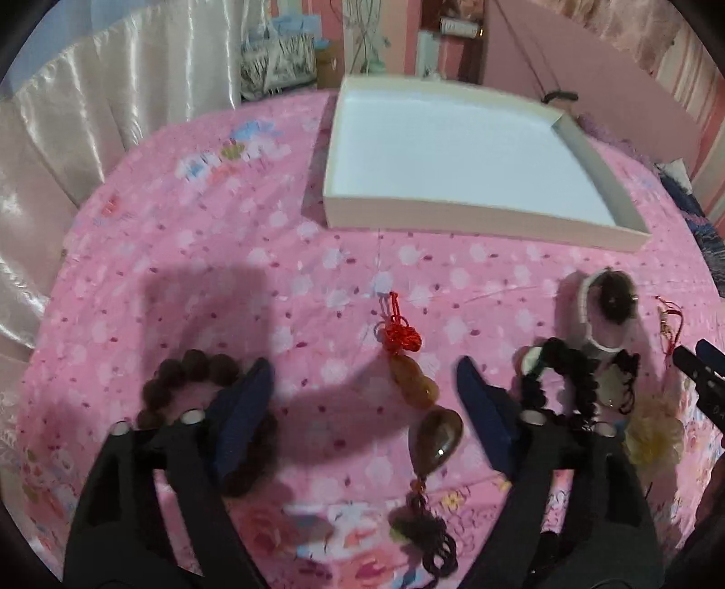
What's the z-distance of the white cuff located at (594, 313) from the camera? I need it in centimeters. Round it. ~17 cm
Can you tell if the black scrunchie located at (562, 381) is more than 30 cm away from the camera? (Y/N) N
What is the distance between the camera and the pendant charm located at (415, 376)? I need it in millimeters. ~146 mm
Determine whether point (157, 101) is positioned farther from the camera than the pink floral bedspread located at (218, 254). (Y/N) Y
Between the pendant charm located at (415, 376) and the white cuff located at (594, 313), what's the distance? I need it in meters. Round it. ~0.16 m
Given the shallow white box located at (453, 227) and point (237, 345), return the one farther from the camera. the shallow white box located at (453, 227)
